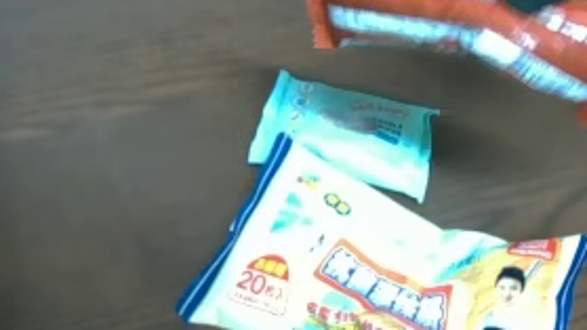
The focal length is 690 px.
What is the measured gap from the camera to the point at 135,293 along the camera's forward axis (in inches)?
17.56

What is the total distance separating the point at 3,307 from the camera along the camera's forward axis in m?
0.45

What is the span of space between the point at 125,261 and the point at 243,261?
0.271 ft

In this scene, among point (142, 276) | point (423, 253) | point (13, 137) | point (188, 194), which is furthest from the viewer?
point (13, 137)

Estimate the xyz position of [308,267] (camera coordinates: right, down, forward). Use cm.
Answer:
(1.0, 6.2, 41.5)

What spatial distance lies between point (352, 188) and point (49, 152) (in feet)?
0.74

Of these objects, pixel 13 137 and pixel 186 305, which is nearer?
pixel 186 305

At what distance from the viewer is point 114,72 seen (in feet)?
1.84

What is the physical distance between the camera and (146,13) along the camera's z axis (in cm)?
60.3

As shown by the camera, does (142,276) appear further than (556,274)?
Yes

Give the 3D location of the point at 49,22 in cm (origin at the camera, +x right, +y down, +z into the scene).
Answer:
(-20.3, -12.1, 60.0)

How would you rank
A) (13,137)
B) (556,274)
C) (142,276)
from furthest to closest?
(13,137) → (142,276) → (556,274)

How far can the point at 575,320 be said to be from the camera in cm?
42.1

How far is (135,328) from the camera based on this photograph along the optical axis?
1.417 feet

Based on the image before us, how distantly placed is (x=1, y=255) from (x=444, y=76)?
34.7 centimetres

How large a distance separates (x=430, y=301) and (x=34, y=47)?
38.7 centimetres

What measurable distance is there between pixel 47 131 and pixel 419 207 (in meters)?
0.28

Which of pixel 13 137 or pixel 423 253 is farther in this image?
pixel 13 137

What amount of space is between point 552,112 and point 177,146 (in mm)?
291

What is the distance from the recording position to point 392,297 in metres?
0.40

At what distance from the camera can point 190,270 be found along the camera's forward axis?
0.45 m

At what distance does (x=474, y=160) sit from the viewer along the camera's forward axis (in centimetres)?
49.9

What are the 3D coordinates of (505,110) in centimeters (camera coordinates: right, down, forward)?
(16.9, -4.3, 52.5)
